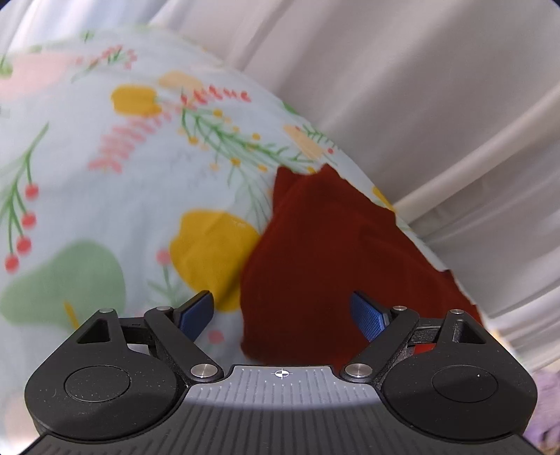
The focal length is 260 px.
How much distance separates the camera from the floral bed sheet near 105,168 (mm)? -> 161 mm
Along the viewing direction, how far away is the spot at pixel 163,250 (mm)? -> 159 mm
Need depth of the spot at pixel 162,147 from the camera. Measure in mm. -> 205 mm
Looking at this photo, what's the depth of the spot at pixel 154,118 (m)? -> 0.217 m
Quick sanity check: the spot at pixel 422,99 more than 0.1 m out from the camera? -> yes
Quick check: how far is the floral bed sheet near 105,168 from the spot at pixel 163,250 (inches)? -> 3.2 in
